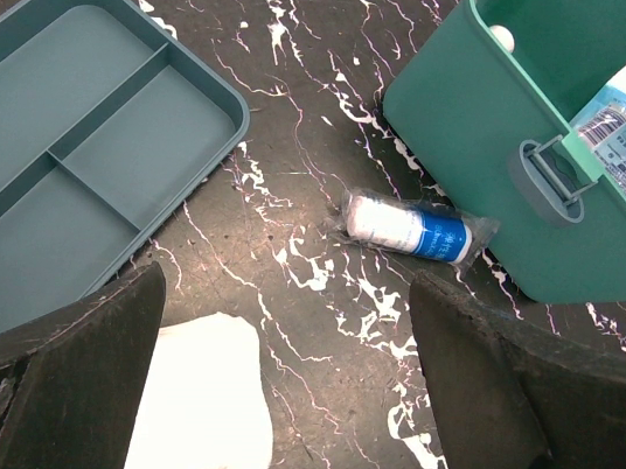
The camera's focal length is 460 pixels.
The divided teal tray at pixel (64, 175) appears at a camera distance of 277 millimetres.
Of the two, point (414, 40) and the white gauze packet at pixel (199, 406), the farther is point (414, 40).
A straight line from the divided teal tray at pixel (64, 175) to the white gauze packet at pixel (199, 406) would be 165 millimetres long.
